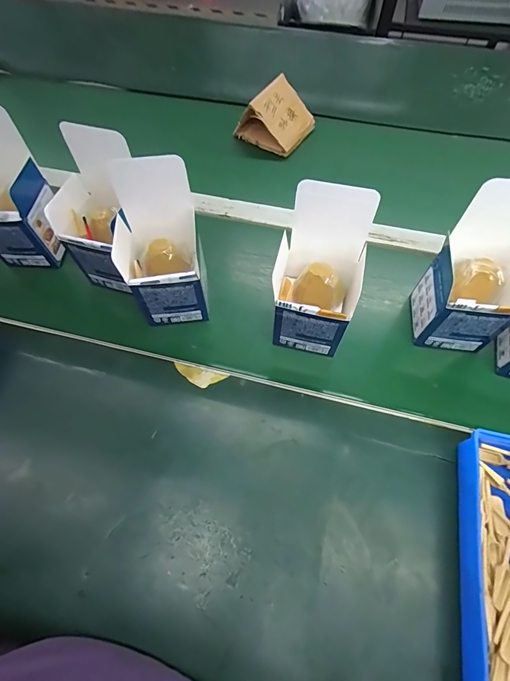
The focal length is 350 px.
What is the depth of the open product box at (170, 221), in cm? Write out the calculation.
Edges: (147, 157), (163, 325)
True size ~ 20.3 cm
Apparent size = sqrt((163 - 147)**2 + (325 - 157)**2) = 169 px
Depth = focal length * true size / apparent size = 350 * 20.3 / 169 = 42.0 cm
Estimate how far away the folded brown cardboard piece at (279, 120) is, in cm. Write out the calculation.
Edges: (234, 136), (290, 84)
True size ~ 13.7 cm
Apparent size = sqrt((290 - 234)**2 + (136 - 84)**2) = 76 px
Depth = focal length * true size / apparent size = 350 * 13.7 / 76 = 63.1 cm
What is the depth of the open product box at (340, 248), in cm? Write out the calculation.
Edges: (336, 184), (303, 351)
True size ~ 19.0 cm
Apparent size = sqrt((336 - 303)**2 + (351 - 184)**2) = 170 px
Depth = focal length * true size / apparent size = 350 * 19.0 / 170 = 39.1 cm
